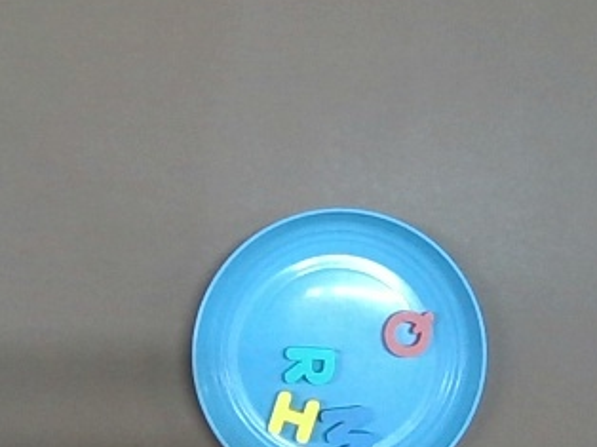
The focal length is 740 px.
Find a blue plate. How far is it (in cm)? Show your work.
Position in the image: (337, 339)
Opposite edges: (192, 355), (487, 355)
Size in the image = 487 - 192 = 295 px
True size ≈ 19.8 cm
Distance from the camera = focal length · true size / size in the image = 740 · 19.8 / 295 = 49.7 cm
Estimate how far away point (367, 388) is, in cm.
51.2
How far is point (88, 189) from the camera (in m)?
0.508
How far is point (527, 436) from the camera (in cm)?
52.1
